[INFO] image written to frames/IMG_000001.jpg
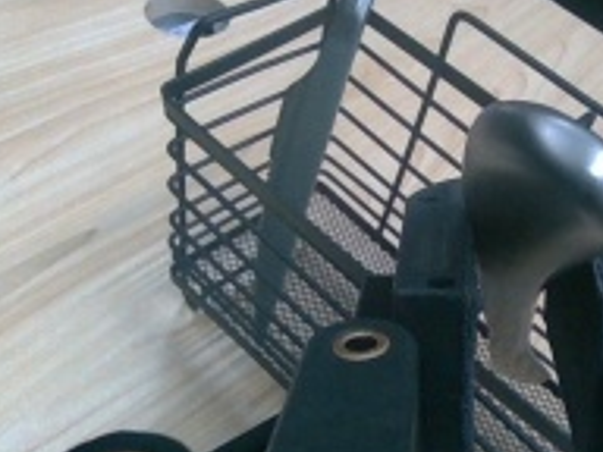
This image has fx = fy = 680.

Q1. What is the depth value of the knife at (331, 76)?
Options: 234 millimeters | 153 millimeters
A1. 234 millimeters

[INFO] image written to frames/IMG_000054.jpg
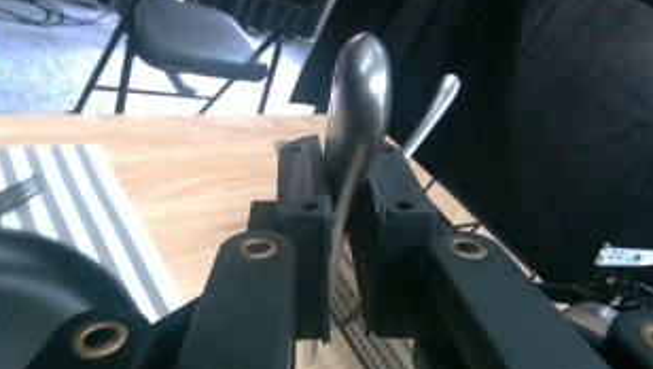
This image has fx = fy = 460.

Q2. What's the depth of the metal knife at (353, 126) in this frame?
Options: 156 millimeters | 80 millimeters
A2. 80 millimeters

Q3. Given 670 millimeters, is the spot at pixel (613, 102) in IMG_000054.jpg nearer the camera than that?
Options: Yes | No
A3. No

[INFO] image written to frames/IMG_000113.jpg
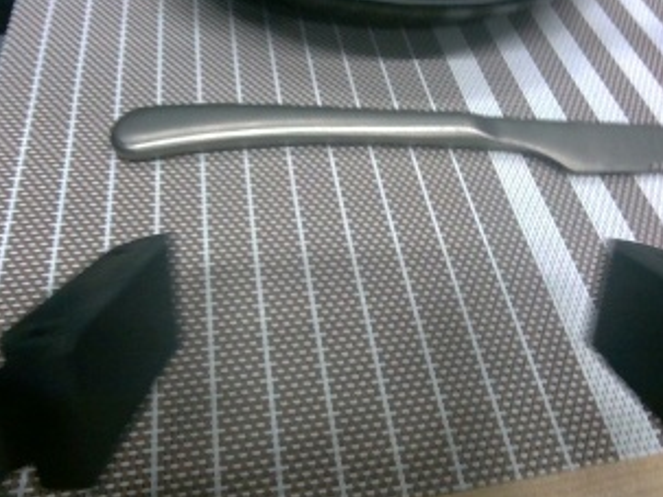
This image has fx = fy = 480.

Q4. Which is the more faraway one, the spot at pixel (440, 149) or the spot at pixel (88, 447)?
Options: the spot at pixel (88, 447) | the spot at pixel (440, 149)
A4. the spot at pixel (440, 149)

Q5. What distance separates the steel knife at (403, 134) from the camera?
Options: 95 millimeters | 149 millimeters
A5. 149 millimeters

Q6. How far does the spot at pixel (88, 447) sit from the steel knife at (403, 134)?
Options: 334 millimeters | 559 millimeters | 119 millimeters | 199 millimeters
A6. 119 millimeters

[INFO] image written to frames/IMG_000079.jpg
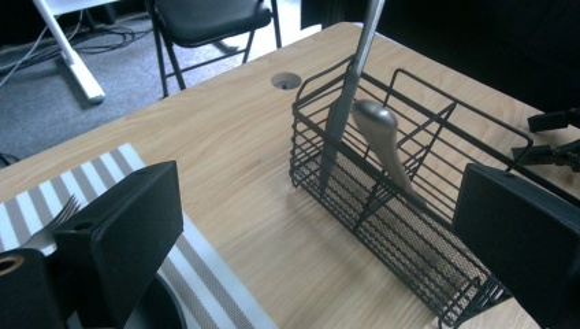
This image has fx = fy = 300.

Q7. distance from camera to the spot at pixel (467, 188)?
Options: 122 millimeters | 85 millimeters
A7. 85 millimeters

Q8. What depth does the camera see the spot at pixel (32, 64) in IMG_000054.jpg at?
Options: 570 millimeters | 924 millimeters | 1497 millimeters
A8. 1497 millimeters

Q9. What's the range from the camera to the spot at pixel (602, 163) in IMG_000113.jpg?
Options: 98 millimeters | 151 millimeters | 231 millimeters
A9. 151 millimeters

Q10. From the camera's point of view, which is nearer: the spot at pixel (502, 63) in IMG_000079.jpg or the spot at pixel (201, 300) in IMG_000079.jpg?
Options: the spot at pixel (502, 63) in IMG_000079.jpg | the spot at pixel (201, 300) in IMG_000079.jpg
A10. the spot at pixel (201, 300) in IMG_000079.jpg

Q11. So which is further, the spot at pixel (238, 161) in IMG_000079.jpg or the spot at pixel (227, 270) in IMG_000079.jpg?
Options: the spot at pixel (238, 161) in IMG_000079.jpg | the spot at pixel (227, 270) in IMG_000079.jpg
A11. the spot at pixel (238, 161) in IMG_000079.jpg

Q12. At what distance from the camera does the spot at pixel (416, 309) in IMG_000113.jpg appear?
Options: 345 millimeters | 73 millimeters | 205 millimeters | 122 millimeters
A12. 122 millimeters

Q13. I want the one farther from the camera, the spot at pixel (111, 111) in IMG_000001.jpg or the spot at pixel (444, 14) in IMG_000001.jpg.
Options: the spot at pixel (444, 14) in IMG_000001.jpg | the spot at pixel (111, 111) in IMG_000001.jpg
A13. the spot at pixel (444, 14) in IMG_000001.jpg

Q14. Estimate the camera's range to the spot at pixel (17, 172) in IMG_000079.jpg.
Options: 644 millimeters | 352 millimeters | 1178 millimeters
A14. 352 millimeters

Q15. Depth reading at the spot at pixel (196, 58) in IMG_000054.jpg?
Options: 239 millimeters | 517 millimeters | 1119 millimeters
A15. 1119 millimeters

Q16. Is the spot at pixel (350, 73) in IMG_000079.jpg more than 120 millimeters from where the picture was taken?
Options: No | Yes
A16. Yes

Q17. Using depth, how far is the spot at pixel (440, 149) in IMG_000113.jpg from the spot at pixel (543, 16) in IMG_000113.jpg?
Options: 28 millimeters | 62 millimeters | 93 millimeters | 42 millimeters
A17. 93 millimeters

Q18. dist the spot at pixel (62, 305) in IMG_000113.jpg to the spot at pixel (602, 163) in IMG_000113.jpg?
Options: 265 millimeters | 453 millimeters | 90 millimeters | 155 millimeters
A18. 155 millimeters

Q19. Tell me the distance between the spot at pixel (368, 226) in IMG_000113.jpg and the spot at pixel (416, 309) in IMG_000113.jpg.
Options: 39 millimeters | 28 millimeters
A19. 28 millimeters

